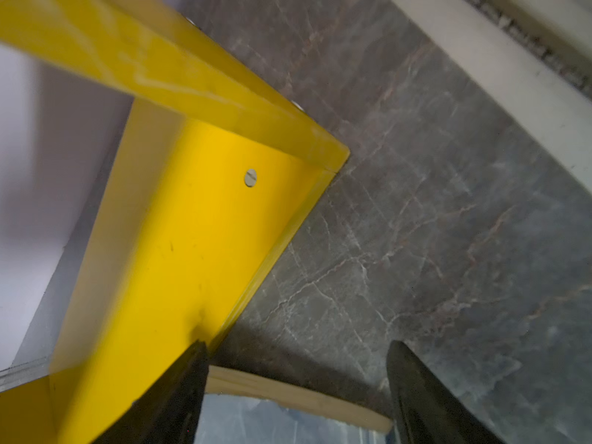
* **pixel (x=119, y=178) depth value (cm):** 23.4
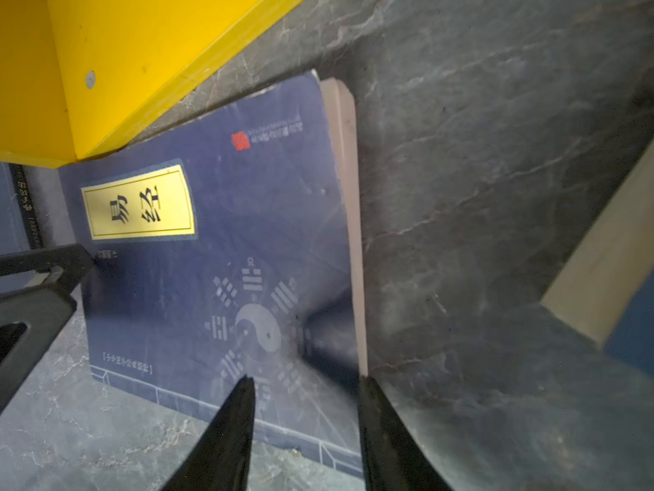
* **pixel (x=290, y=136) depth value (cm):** 9.2
